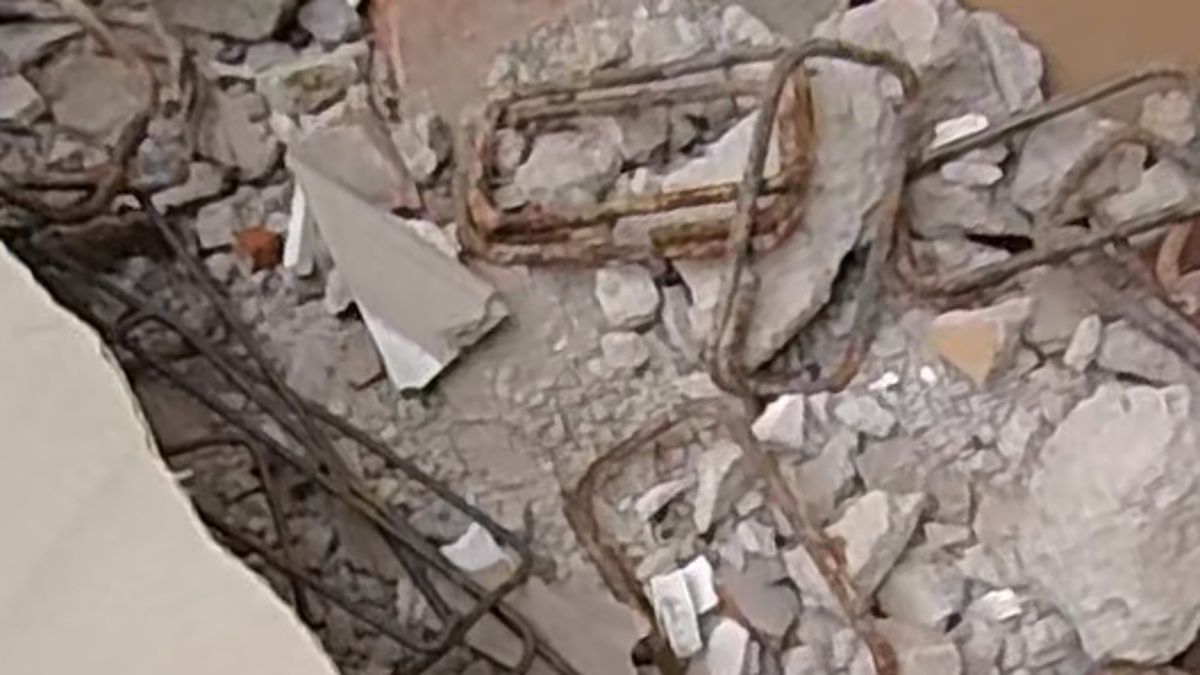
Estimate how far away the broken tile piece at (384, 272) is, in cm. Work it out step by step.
Endpoints: (296, 150), (448, 368)
Actual size ≈ 11.3 cm
Apparent size = √((448 - 296)² + (368 - 150)²) = 266 px
Focal length ≈ 1470 px
Distance = focal length × actual size / apparent size = 1470 × 11.3 / 266 = 62.4 cm
